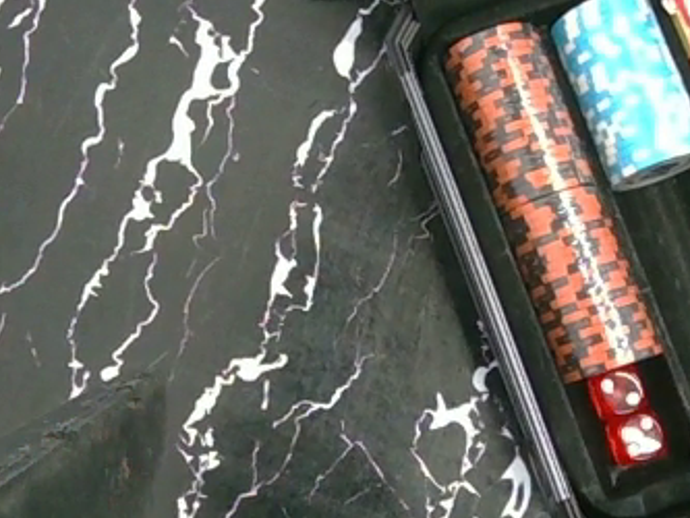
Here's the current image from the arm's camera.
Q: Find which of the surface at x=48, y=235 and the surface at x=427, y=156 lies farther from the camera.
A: surface at x=48, y=235
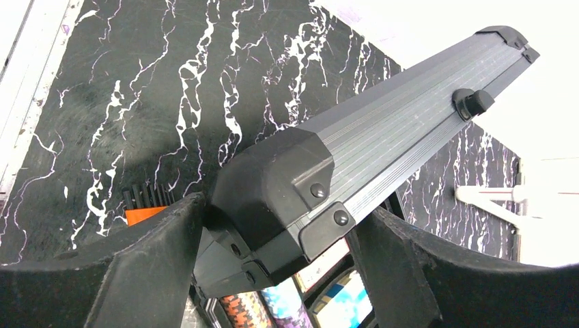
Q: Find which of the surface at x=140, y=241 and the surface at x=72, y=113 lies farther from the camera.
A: surface at x=72, y=113
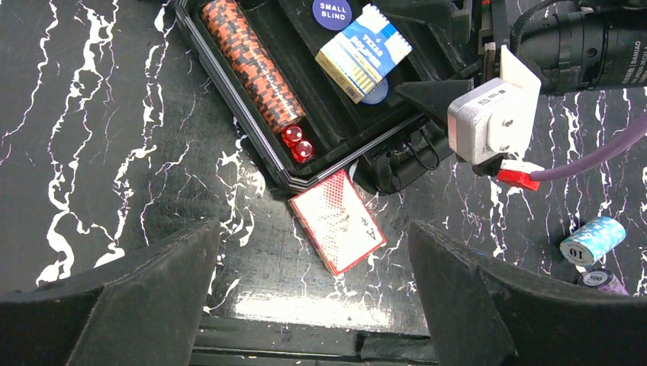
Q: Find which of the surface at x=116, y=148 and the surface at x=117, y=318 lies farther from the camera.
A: surface at x=116, y=148
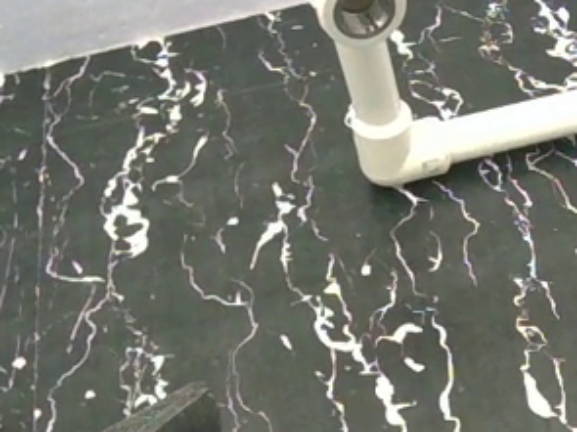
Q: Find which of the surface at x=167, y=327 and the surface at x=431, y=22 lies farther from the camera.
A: surface at x=431, y=22
